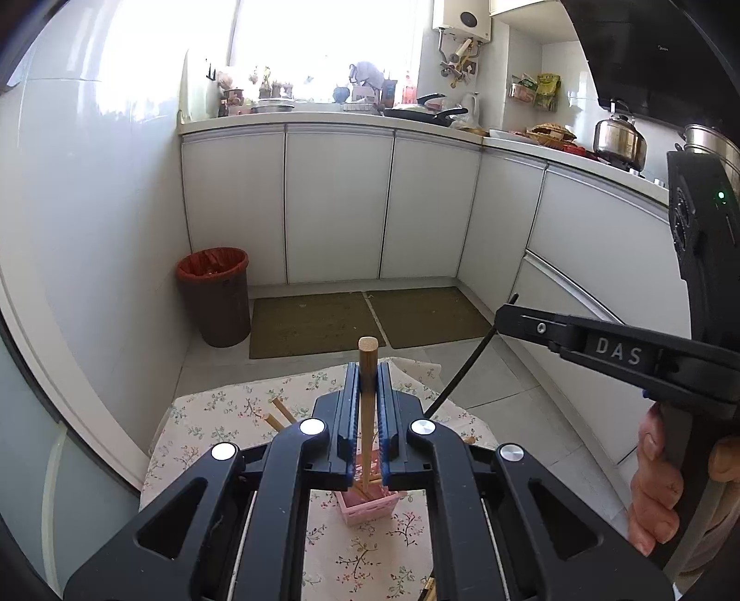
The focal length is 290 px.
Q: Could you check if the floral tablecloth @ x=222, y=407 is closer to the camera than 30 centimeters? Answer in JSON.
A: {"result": false}
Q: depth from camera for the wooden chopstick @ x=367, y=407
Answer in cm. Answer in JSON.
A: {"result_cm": 12.2}
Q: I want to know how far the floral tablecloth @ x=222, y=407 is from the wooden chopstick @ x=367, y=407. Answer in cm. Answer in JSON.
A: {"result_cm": 44.7}
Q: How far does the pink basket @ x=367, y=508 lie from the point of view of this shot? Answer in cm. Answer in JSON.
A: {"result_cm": 27.5}
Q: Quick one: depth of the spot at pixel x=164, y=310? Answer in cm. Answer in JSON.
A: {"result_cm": 73.2}
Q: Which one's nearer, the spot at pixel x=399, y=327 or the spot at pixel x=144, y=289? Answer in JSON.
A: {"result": "spot at pixel x=144, y=289"}
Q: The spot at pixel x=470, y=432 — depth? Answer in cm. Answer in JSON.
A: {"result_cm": 45.9}
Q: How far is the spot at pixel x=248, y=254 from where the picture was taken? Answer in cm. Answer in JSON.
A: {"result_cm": 106.5}
